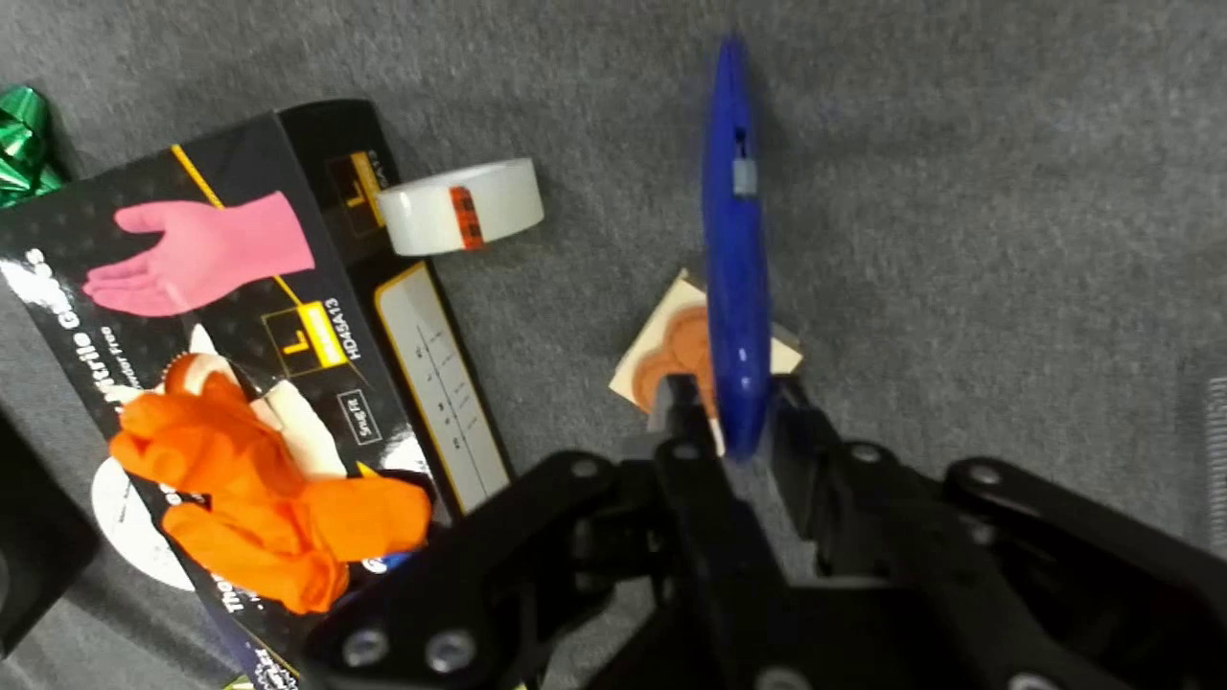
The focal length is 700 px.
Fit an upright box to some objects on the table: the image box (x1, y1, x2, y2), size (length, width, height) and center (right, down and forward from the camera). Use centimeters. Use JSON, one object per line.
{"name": "white tape roll", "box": [379, 158, 544, 256], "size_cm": [4.6, 2.3, 4.6], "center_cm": [-4.9, -5.0, 24.6]}

